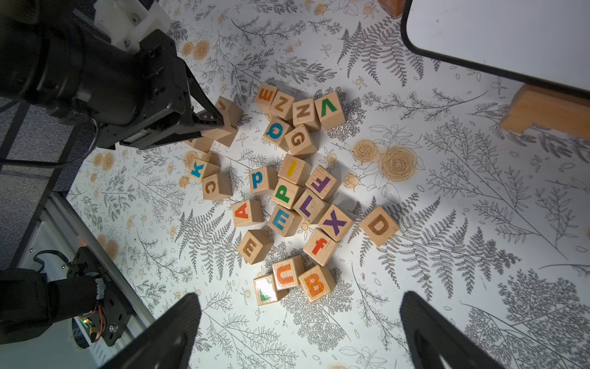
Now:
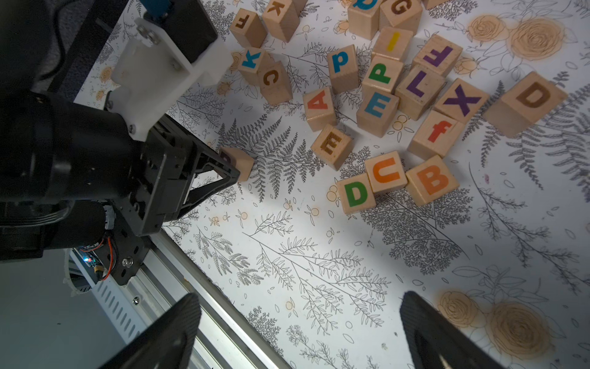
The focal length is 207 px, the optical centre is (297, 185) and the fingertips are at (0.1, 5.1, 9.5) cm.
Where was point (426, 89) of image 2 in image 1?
[312, 210]
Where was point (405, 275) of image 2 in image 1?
[308, 351]
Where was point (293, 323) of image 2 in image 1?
out of view
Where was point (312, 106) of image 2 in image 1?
[238, 215]
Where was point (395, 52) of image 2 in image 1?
[293, 177]
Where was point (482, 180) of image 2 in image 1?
[360, 277]
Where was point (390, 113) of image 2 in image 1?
[289, 226]
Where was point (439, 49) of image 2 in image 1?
[322, 178]
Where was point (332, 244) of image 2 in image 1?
[259, 322]
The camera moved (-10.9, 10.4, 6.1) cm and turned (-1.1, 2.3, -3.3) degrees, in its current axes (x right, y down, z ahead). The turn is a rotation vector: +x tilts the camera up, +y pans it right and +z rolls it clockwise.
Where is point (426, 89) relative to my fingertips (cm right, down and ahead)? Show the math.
In image 1: (312, 210)
Lens distortion: small
Corrected for the turn = (312, 210) rotated by (1.1, -2.3, 3.3) degrees = (302, 207)
Shift in x = 302 - 426 = -124 px
Pixels from centre = 302 - 297 = 5 px
Depth = (focal length * move right - pixels from centre * move ahead) / shift = (207 * (-10.9) - 5 * 6.1) / (-124) = (-2256.3 - 30.5) / (-124) = -2286.8 / (-124) = 18.4 cm
Right of the camera: about 11.5 cm
Down from the camera: about -8.1 cm
From the fingertips = (right, down, depth) - fingertips = (11.5, -8.1, 18.4) - (0.1, 5.1, 9.5) = (11.4, -13.2, 8.9) cm
Between the fingers? no
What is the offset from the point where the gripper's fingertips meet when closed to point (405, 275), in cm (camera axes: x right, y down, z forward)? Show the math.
In image 1: (308, 351)
Lens distortion: small
Corrected for the turn = (308, 351) rotated by (1.1, -2.3, 3.3) degrees = (290, 345)
Shift in x = 290 - 405 = -115 px
Pixels from centre = 290 - 297 = -7 px
Depth = (focal length * move right - pixels from centre * move ahead) / shift = (207 * (-10.9) - (-7) * 6.1) / (-115) = (-2256.3 - (-42.7)) / (-115) = -2213.6 / (-115) = 19.2 cm
Right of the camera: about 10.0 cm
Down from the camera: about 7.8 cm
From the fingertips = (right, down, depth) - fingertips = (10.0, 7.8, 19.2) - (0.1, 5.1, 9.5) = (9.9, 2.7, 9.7) cm
Between the fingers? no
